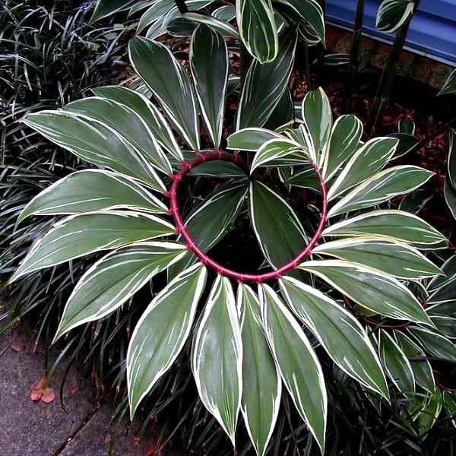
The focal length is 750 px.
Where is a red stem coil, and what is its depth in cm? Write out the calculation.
Pixel: (209, 259)
Edges: (171, 189), (306, 256)
Apparent size = √((306 − 171)² + (256 − 189)²) = 151 px
Real size ≈ 17.7 cm
Distance = focal length × real size ÷ apparent size = 750 × 17.7 ÷ 151 = 87.9 cm
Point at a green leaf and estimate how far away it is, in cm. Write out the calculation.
Pixel: (219, 356)
Edges: (217, 276), (232, 443)
Apparent size = √((232 − 217)² + (443 − 276)²) = 168 px
Real size ≈ 18.6 cm
Distance = focal length × real size ÷ apparent size = 750 × 18.6 ÷ 168 = 83.0 cm
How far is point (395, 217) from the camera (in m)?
0.926
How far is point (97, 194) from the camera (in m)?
0.881
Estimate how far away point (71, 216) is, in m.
0.860
